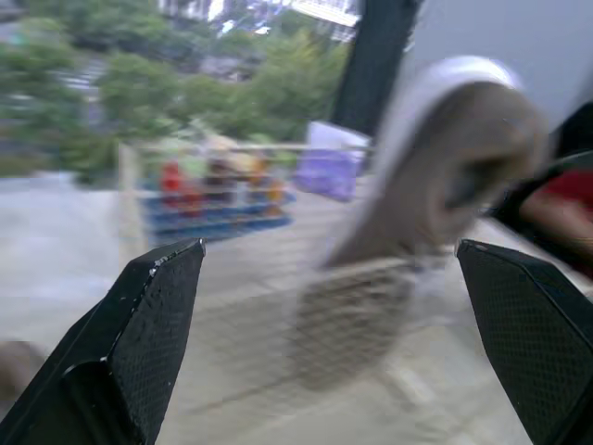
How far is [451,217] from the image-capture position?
0.758 feet

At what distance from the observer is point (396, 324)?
0.779 feet

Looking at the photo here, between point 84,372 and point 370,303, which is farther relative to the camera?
point 370,303

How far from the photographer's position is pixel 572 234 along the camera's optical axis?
825 mm

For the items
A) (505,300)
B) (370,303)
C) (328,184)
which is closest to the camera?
(505,300)

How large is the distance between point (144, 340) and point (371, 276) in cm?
17.4

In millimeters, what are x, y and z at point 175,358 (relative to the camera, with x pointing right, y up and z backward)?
(-27, -30, -79)

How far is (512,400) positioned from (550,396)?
13 mm

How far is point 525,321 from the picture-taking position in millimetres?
72

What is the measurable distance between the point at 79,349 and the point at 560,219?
102.8 centimetres

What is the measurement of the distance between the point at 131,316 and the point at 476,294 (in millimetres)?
81

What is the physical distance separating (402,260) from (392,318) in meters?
0.039

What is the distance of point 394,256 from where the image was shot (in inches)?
9.25

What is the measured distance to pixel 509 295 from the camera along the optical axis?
7.8 cm

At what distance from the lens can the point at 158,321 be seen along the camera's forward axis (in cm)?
7.1

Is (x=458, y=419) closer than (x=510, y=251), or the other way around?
(x=510, y=251)

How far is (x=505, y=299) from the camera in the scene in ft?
0.260

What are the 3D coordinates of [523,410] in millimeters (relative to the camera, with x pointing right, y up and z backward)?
(45, -37, -72)

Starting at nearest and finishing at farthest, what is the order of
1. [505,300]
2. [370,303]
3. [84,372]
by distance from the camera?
[84,372] → [505,300] → [370,303]

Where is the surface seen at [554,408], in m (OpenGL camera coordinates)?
(0.046, -0.033, -0.063)

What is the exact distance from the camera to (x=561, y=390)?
0.062m

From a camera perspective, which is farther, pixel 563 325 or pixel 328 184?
pixel 328 184
